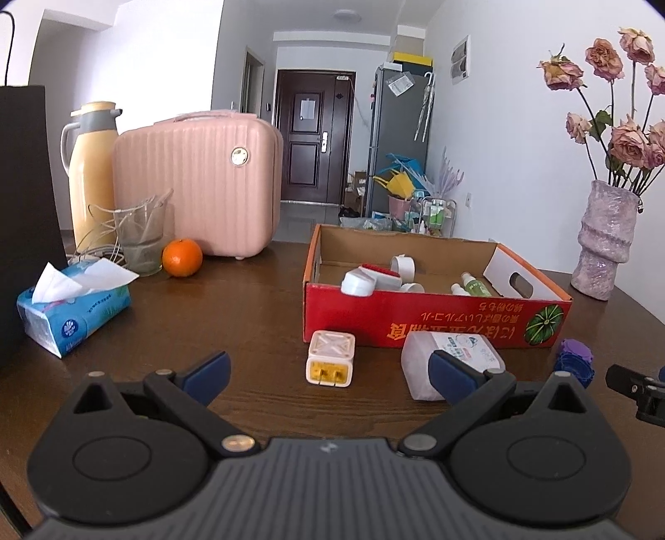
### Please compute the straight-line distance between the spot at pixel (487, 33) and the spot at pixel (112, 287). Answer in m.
2.15 m

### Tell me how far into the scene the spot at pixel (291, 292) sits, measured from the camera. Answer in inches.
17 in

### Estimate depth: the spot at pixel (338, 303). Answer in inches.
12 in

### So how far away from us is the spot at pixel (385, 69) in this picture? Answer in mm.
2481 mm

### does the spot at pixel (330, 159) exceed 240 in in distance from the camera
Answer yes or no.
no

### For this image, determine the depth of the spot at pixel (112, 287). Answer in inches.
11 in

